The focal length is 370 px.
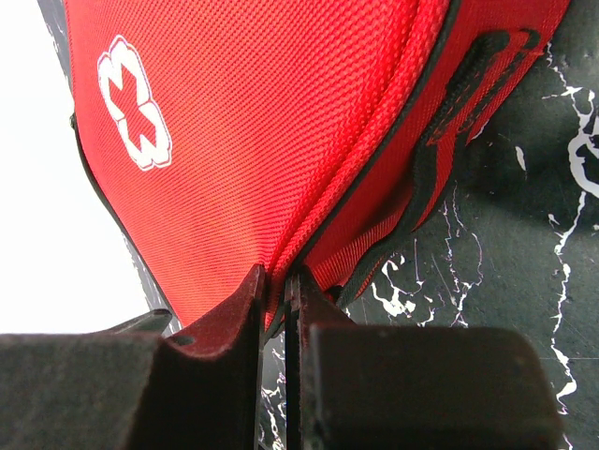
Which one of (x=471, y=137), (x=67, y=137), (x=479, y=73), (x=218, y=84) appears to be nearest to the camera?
(x=479, y=73)

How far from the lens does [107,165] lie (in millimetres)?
217

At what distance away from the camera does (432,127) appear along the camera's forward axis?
10.9 centimetres

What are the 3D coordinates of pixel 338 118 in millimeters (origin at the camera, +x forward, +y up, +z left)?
(98, 29, -10)

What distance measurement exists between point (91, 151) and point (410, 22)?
0.692 feet

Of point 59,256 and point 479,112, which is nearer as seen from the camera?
point 479,112

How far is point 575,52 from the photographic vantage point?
126mm

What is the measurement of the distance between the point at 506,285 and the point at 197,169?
0.495ft

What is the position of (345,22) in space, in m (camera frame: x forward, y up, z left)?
(0.089, 0.050, -0.011)

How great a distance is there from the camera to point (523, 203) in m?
0.155

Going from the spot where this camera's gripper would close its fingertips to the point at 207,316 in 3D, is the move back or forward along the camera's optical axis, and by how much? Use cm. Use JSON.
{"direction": "back", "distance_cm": 6.0}

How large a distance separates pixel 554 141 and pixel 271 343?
31.1 centimetres

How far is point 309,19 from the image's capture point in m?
0.094

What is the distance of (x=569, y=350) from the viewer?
0.163 m

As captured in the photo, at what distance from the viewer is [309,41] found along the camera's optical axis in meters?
0.097

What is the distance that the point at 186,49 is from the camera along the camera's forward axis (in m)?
0.127

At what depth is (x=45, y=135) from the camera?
1.917 ft

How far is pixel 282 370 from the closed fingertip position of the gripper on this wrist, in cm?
26.8

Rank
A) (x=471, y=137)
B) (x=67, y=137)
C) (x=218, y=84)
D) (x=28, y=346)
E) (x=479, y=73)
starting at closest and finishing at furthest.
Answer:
(x=28, y=346) → (x=479, y=73) → (x=218, y=84) → (x=471, y=137) → (x=67, y=137)

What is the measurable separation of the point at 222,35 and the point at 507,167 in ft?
0.407

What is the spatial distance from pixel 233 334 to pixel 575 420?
186 mm

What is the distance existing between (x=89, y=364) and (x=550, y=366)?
0.665 feet

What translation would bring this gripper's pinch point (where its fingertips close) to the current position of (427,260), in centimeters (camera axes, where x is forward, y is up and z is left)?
(5.2, -0.1, -7.8)

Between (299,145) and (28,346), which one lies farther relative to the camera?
(299,145)

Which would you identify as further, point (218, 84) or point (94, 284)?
point (94, 284)

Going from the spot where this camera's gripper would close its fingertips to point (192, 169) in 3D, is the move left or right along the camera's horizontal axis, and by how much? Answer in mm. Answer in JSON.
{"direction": "left", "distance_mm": 37}

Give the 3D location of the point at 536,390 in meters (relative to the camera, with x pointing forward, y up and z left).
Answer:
(0.031, -0.014, -0.020)
